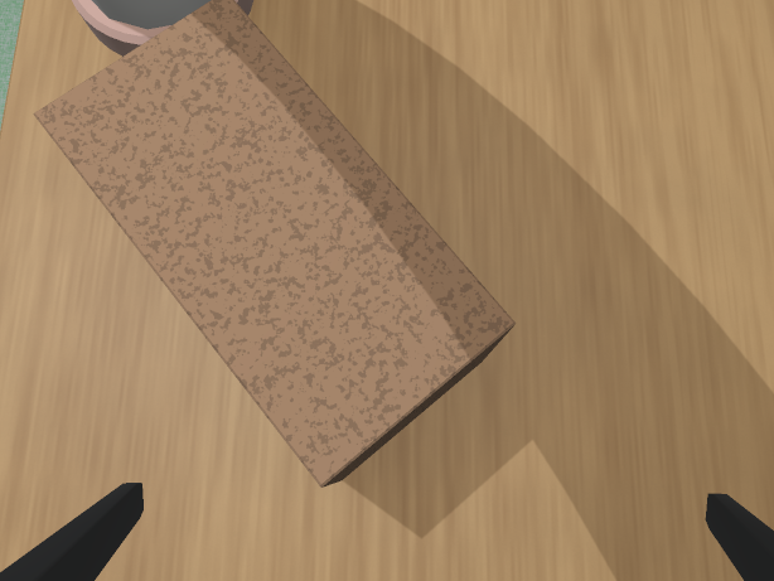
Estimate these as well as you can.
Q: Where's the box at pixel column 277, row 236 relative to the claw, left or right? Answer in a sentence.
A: To grasp the box at pixel column 277, row 236, the jaws have to slide left.
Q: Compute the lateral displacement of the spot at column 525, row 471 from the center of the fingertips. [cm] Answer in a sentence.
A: The lateral shift required before the jaws line up with the spot at column 525, row 471 is 4.3 cm to the right.
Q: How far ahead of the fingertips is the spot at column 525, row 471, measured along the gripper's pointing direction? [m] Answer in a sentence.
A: The fingertips would draw even with the spot at column 525, row 471 after a forward move of 0.167 m.
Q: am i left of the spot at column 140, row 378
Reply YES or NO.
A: NO
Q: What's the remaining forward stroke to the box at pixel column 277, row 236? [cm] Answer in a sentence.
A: The remaining forward travel before the fingers are even with the box at pixel column 277, row 236 is 10.9 cm.
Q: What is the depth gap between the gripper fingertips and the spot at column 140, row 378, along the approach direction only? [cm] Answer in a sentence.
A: The spot at column 140, row 378 lies ahead of the gripper tips, along the gripper axis, by 17.6 cm.
